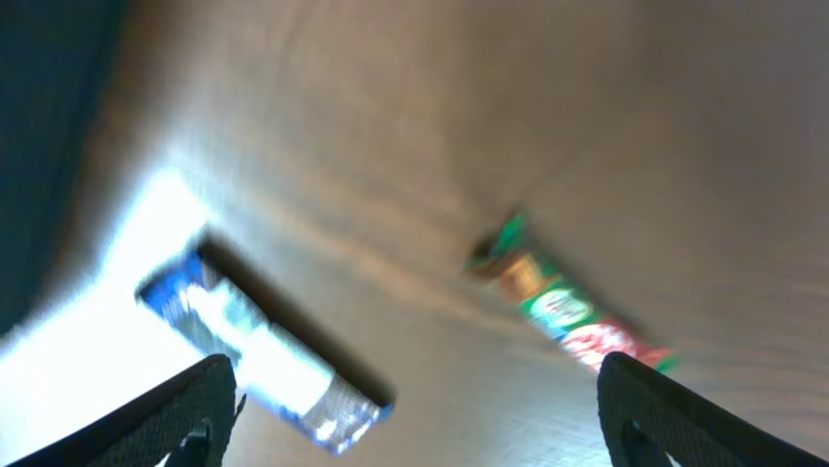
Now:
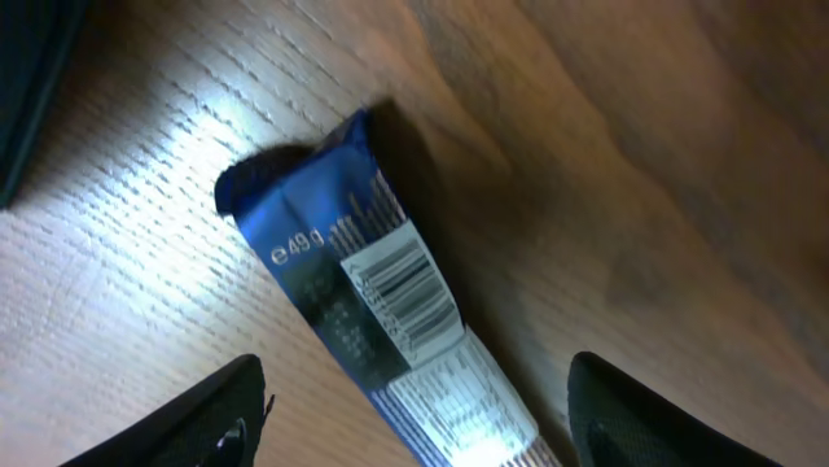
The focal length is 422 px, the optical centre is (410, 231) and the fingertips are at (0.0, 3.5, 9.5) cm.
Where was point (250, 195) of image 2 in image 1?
[148, 286]
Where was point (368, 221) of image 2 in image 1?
[204, 283]
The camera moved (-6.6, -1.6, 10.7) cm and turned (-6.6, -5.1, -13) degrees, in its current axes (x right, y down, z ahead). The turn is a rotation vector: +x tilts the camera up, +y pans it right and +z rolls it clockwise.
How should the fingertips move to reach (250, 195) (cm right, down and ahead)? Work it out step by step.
Same point in image 1: (148, 286)
Lens distortion: too large to triangulate
Depth by eye ≈ 8.6 cm
Right of the camera = (x - centre x) * depth / focal length = (250 - 410) * 8.6 / 422 = -3.3 cm
Down from the camera = (y - centre y) * depth / focal length = (195 - 231) * 8.6 / 422 = -0.7 cm
Offset = (right, down, depth) - fingertips = (-3.3, -0.7, 8.6) - (0.0, 3.5, 9.5) = (-3.3, -4.2, -0.9) cm
Between the fingers? no
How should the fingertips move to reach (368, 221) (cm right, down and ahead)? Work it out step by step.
Same point in image 1: (204, 283)
Lens distortion: small
Without the rotation = (204, 283) rotated by (6.6, 5.1, 13) degrees = (248, 192)
Shift in x = 248 - 368 = -120 px
Pixels from centre = 248 - 410 = -162 px
Depth = (focal length * move right - pixels from centre * move ahead) / shift = (422 * (-6.6) - (-162) * 10.7) / (-120) = (-2785.2 - (-1733.4)) / (-120) = -1051.8 / (-120) = 8.8 cm
Right of the camera = (x - centre x) * depth / focal length = (368 - 410) * 8.8 / 422 = -0.9 cm
Down from the camera = (y - centre y) * depth / focal length = (221 - 231) * 8.8 / 422 = -0.2 cm
Offset = (right, down, depth) - fingertips = (-0.9, -0.2, 8.8) - (0.0, 3.5, 9.5) = (-0.9, -3.7, -0.7) cm
Between the fingers? no
